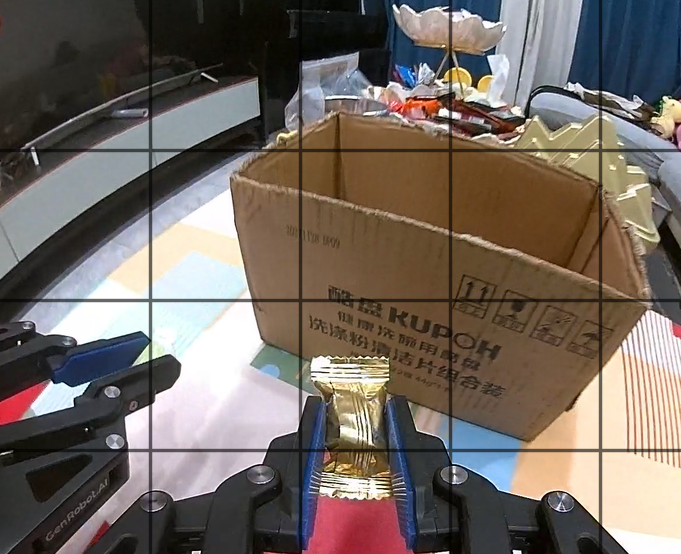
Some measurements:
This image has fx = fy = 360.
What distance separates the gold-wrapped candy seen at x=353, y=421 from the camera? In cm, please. 11.1
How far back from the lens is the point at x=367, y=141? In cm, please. 29.4
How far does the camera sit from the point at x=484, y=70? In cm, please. 205.4
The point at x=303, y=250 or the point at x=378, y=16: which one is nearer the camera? point at x=303, y=250
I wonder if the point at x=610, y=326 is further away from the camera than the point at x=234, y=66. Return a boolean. False
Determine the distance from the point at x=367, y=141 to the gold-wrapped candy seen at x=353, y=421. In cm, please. 24.7
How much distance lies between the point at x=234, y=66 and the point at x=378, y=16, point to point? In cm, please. 118.3
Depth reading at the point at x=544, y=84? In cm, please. 194.9
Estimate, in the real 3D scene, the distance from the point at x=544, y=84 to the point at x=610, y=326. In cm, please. 262.0
